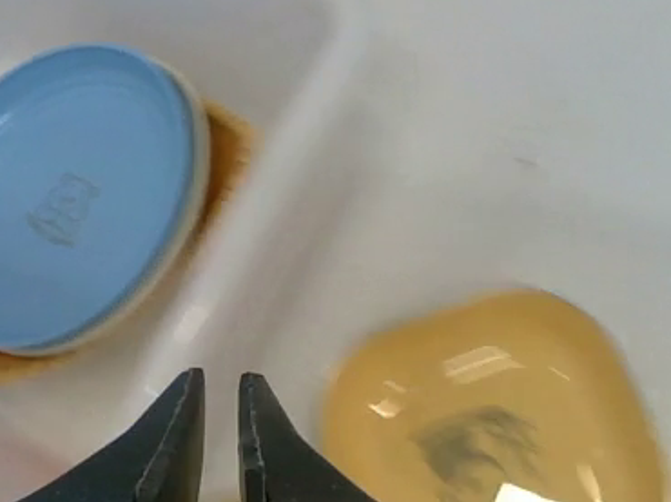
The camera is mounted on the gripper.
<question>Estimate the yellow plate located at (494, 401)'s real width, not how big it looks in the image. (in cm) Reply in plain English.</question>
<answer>For the yellow plate located at (494, 401), the width is 9.4 centimetres.</answer>
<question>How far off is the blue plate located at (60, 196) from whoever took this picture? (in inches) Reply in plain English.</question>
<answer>The camera sees the blue plate located at (60, 196) at a depth of 15.9 inches.</answer>
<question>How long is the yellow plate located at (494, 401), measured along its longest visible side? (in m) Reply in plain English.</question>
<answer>The real-world length of the yellow plate located at (494, 401) comes to approximately 0.141 metres.</answer>
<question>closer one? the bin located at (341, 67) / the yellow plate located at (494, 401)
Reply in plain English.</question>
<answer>The nearer to the camera, of the bin located at (341, 67) and the yellow plate located at (494, 401), is the bin.</answer>
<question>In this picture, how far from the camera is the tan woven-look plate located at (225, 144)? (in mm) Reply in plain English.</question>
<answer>The distance between the lens and the tan woven-look plate located at (225, 144) is 369 millimetres.</answer>
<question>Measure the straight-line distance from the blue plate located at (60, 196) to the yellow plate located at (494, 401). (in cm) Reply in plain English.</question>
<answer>The straight-line distance between the blue plate located at (60, 196) and the yellow plate located at (494, 401) is 26.0 centimetres.</answer>
